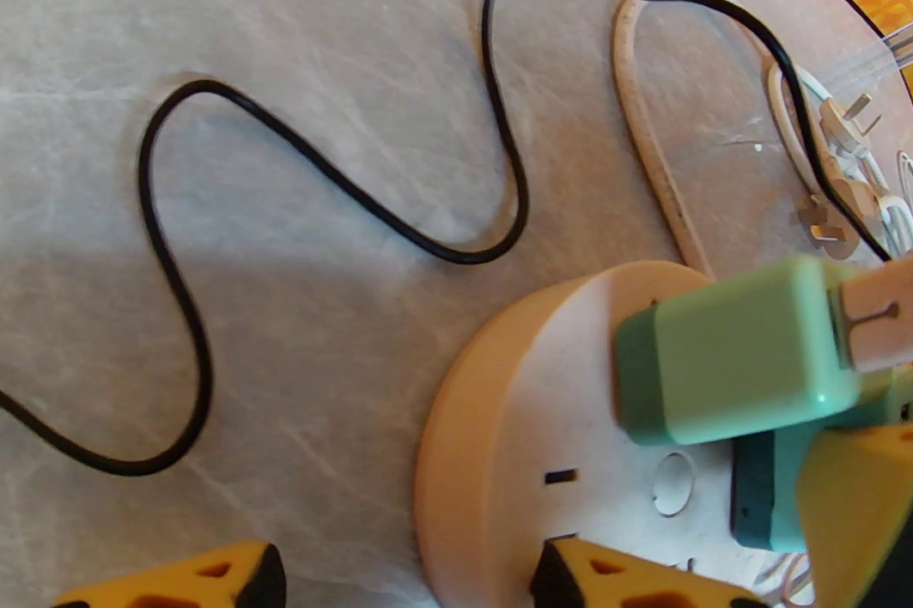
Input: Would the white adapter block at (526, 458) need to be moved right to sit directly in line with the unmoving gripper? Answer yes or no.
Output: No.
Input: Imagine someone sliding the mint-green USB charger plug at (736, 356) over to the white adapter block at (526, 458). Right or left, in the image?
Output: left
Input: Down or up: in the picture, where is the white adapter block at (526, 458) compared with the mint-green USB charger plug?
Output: down
